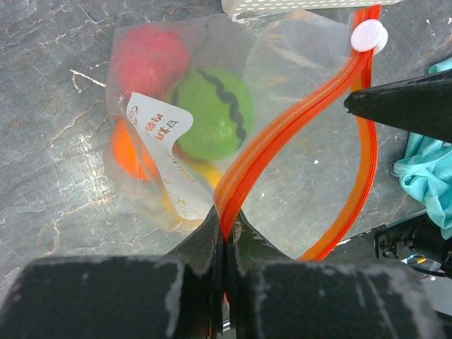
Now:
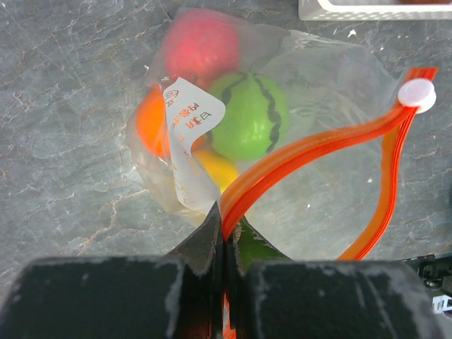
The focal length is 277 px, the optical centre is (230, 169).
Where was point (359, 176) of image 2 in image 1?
[305, 158]
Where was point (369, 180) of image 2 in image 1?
[316, 161]
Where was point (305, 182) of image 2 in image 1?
hidden
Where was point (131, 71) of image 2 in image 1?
[56, 77]
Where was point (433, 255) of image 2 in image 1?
[384, 225]
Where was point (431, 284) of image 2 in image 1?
[389, 253]
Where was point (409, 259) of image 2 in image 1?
[364, 233]
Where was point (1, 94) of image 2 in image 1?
out of view
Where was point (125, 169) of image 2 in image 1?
[63, 182]
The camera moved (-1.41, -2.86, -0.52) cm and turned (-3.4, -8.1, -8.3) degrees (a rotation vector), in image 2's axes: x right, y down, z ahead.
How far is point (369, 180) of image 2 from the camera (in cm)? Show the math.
In image 1: (316, 161)
Lens distortion: small
With the camera's turn undone = (316, 161) rotated by (3.4, 8.1, 8.3) degrees = (363, 160)
Shift in y = 160 − 180 = -20 px
Pixels from centre = 160 − 169 = -9 px
Depth = (focal length × move down − pixels from centre × move ahead) ÷ shift = (277 × (-2.86) − (-9) × (-0.52)) ÷ (-20) = (-792.22 − 4.68) ÷ (-20) = -796.9 ÷ (-20) = 39.8 cm
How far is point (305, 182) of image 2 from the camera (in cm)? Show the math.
In image 1: hidden, so can't triangulate
Depth by eye ≈ 38.8 cm
